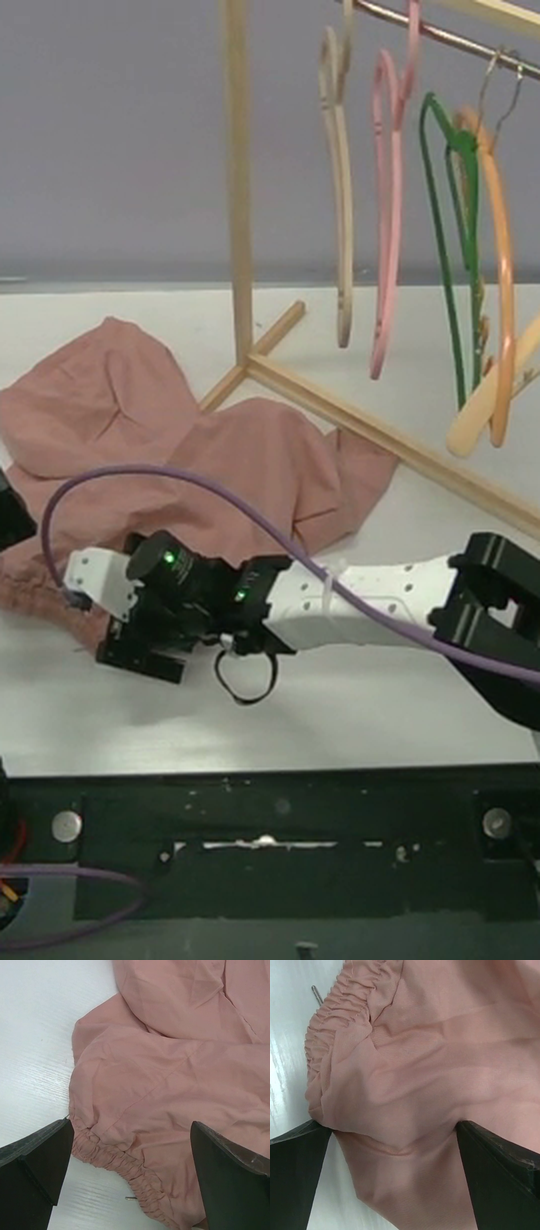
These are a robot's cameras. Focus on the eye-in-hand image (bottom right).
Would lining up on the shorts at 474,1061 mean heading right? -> yes
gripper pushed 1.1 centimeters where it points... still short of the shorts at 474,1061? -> yes
